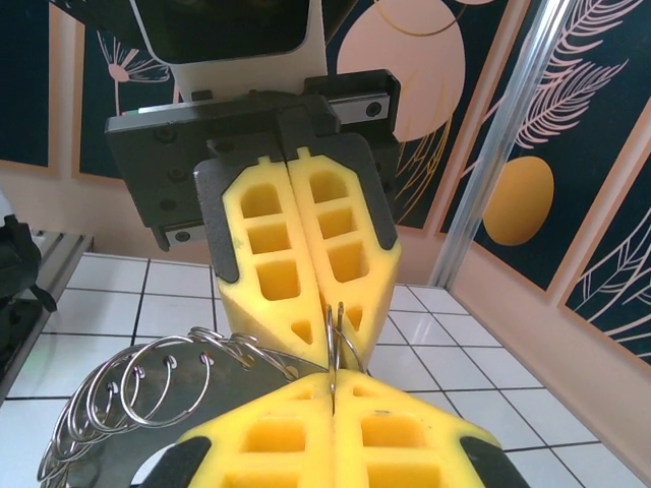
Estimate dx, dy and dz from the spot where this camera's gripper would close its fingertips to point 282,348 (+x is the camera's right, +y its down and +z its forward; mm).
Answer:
(-13, -9, 8)

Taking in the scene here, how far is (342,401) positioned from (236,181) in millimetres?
70

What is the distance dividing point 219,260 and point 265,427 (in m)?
0.048

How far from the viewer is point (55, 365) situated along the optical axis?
421mm

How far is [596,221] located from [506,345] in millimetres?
261

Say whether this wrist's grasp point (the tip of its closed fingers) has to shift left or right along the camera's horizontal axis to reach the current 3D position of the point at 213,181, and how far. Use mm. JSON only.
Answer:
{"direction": "left", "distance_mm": 35}

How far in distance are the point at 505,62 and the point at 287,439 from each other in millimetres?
872

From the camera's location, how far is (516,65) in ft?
2.537

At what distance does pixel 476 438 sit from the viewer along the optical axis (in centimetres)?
6.3

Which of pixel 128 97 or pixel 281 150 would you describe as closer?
pixel 281 150

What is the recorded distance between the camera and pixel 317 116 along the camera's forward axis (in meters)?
0.131

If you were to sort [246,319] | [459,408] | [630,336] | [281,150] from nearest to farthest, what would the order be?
1. [246,319]
2. [281,150]
3. [459,408]
4. [630,336]

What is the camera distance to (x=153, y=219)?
0.148 metres

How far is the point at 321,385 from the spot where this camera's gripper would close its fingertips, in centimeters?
1.3

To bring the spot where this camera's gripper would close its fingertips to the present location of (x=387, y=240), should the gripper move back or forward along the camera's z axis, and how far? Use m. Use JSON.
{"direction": "forward", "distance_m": 0.021}

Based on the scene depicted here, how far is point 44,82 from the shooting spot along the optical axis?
1.889 ft

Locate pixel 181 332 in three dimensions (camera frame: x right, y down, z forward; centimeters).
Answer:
(-18.7, 11.0, 52.2)

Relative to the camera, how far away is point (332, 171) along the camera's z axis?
12.1 cm

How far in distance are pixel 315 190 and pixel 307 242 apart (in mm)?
21

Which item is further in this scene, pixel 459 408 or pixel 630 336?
pixel 630 336

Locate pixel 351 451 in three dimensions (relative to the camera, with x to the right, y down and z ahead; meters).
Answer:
(0.004, 0.031, 0.060)

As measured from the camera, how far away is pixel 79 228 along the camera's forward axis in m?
0.676

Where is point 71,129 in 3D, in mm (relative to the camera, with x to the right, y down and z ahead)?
(-388, -182, 609)

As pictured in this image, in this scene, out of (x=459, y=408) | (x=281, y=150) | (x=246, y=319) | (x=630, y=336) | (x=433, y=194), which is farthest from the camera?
(x=433, y=194)

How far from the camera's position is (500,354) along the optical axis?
0.687 metres

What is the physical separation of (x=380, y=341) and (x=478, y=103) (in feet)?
1.665
